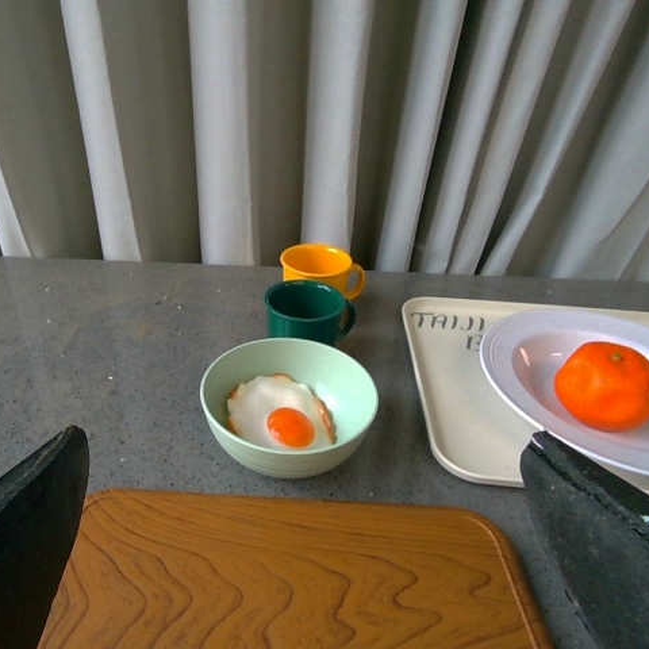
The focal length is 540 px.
> how far r the fingers from the orange seen at x=606, y=384
(Unit: cm)
40.8 centimeters from the fingertips.
> Where does the wooden cutting board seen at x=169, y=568 sit, left or right, with respect to the gripper?
Easy: left.
> In the picture from the camera on the wrist, what's the up/down difference between the wooden cutting board and the gripper's direction line, in cm?
Looks like 20.9 centimeters down.
> What is the remaining forward travel for the fingers to reach the wooden cutting board, in cm?
Roughly 12.7 centimeters.
